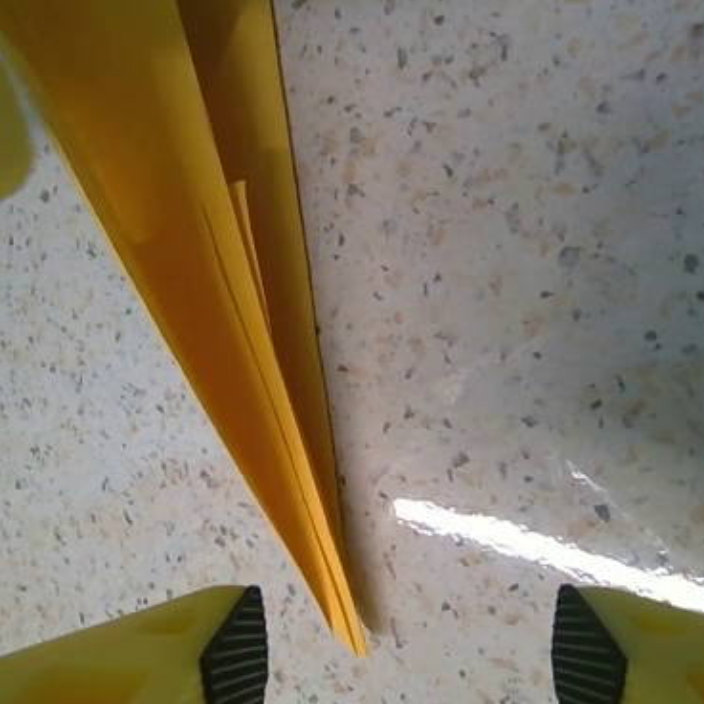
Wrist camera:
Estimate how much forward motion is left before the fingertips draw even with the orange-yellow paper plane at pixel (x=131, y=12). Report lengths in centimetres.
9.8 centimetres
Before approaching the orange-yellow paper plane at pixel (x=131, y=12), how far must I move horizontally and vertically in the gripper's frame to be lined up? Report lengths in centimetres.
Left: 5.7 centimetres, up: 6.6 centimetres
